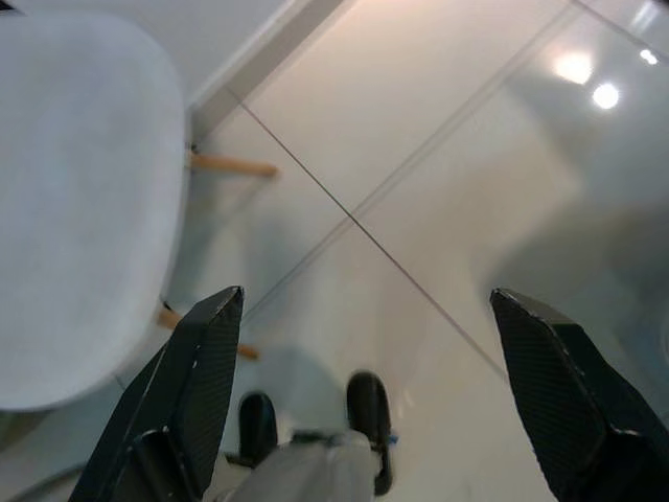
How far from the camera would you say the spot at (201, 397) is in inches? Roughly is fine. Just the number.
3
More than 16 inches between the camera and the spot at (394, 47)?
yes
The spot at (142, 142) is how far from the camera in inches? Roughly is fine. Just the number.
18
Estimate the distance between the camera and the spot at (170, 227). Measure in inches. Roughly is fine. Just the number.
18
